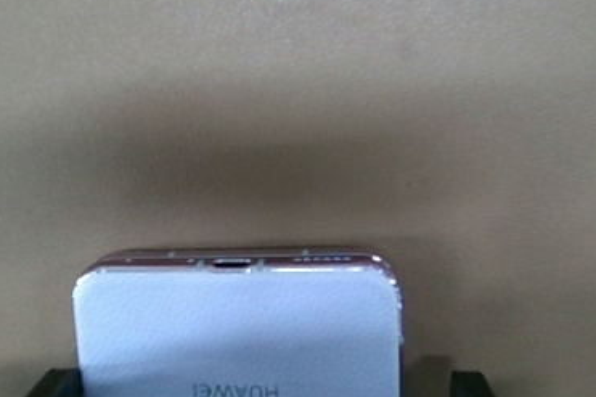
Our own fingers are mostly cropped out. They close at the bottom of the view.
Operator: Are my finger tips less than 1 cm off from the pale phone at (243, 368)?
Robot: nope
